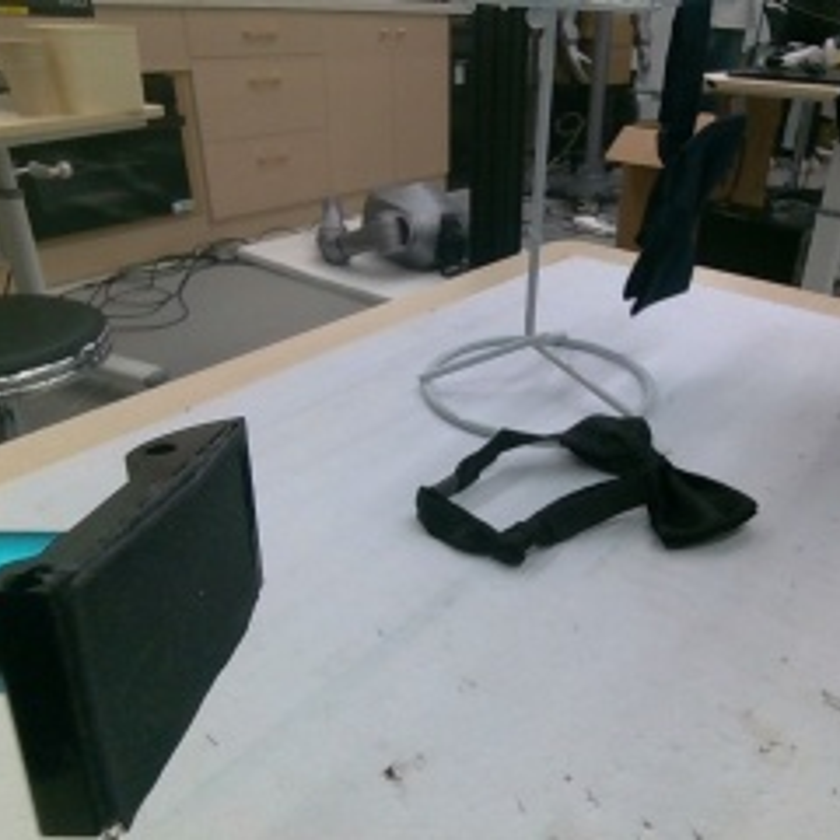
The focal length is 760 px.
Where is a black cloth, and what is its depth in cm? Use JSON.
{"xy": [701, 509], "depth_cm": 33.1}
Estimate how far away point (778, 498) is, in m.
0.359
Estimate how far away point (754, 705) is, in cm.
25.1
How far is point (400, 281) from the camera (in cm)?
239.2
